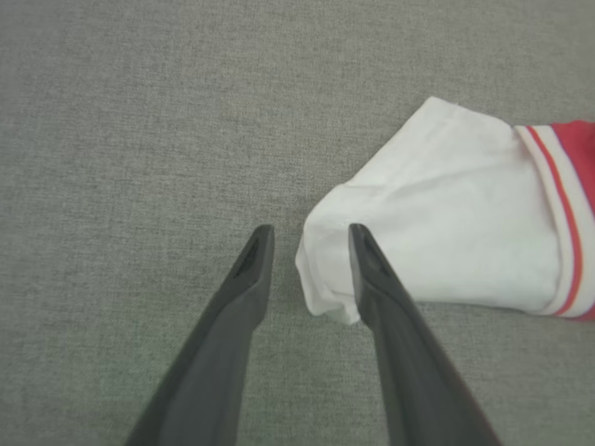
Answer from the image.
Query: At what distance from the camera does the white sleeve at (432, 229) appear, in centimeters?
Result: 13.9
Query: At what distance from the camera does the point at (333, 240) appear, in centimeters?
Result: 13.0
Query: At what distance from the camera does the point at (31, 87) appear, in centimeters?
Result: 13.7
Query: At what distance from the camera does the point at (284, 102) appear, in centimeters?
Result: 14.7
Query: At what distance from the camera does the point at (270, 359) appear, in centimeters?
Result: 12.4
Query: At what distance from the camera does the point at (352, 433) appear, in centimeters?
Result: 12.3
